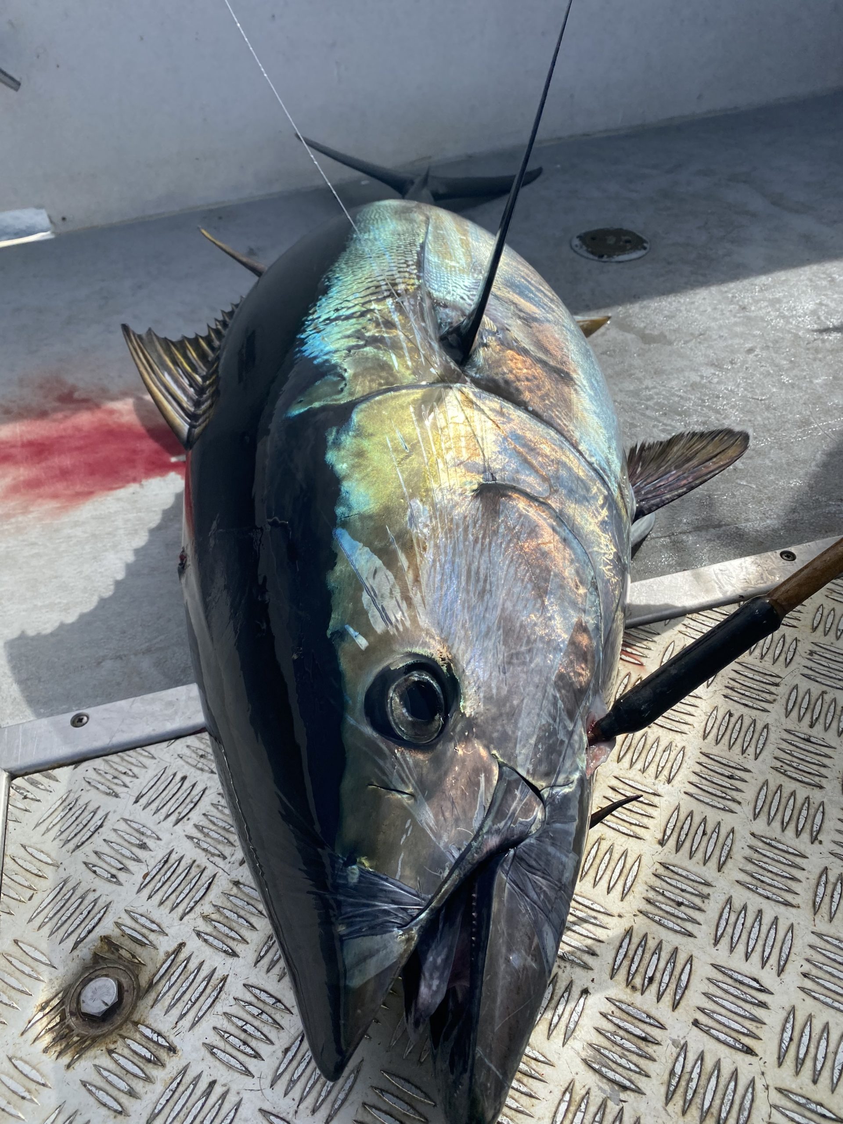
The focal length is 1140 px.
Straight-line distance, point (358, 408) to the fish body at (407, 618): 17.3 cm.
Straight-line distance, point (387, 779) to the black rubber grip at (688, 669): 19.7 cm.
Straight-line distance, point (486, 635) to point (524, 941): 17.7 cm.
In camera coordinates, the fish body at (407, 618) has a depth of 68.5 cm.
